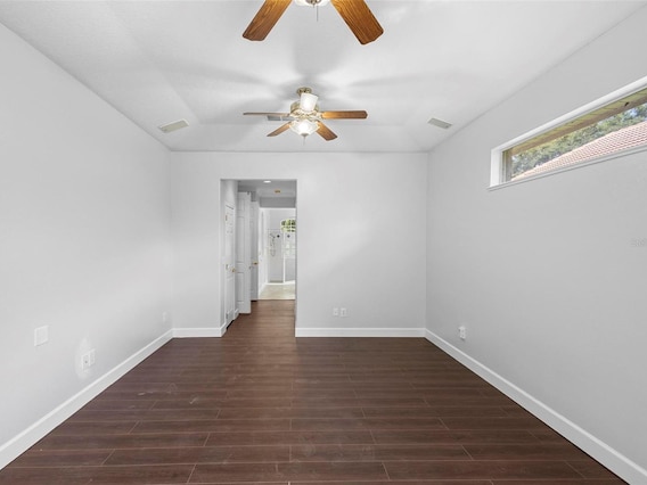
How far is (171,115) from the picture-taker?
304 centimetres

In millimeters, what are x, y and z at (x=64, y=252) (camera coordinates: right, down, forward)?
(-1988, 74, 2109)

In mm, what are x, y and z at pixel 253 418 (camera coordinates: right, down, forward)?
(-548, 1355, 2210)

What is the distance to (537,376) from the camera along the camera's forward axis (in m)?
2.38

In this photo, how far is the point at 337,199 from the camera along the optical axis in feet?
13.7

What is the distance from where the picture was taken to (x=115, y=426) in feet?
6.76

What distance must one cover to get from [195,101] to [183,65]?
2.01ft

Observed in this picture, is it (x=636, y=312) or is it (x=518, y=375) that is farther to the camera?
(x=518, y=375)

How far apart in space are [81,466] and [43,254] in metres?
1.39

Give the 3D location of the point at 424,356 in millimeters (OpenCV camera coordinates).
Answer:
(1186, 1366, 3545)

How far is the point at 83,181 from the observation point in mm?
2302

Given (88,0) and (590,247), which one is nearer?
(88,0)

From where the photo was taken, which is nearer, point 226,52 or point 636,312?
point 636,312

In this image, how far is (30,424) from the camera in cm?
183

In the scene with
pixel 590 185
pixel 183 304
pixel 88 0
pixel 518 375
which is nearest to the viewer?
pixel 88 0

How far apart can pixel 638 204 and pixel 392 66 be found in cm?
183

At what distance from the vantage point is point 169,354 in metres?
3.39

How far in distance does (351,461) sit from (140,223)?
3.06 meters

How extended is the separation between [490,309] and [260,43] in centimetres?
306

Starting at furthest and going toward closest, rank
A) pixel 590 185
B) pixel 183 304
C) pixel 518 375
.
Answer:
pixel 183 304
pixel 518 375
pixel 590 185

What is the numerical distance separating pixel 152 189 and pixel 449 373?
156 inches

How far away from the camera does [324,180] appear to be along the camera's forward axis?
163 inches

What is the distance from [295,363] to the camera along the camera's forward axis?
3.25m
